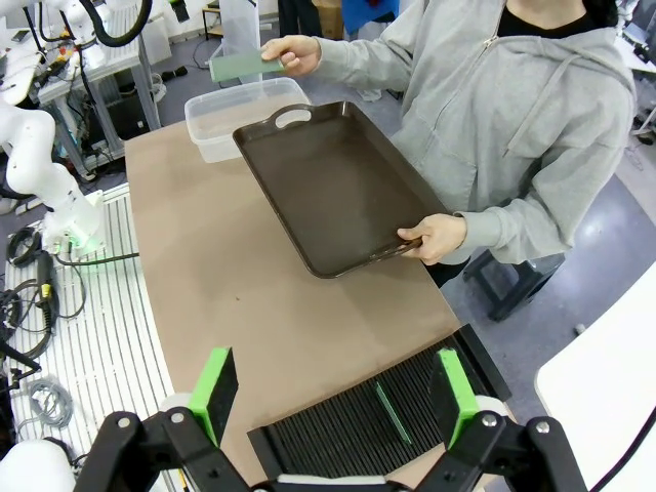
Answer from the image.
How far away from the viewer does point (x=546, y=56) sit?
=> about 44.3 cm
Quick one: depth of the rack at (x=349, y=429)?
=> about 61.3 cm
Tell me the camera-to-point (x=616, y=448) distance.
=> about 59.3 cm
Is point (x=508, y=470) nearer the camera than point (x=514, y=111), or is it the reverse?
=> point (x=508, y=470)
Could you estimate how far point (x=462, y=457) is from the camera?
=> about 8.1 cm
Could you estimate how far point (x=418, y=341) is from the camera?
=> about 72.7 cm
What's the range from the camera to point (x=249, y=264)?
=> about 79.0 cm
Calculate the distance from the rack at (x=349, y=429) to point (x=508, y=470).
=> about 57.9 cm
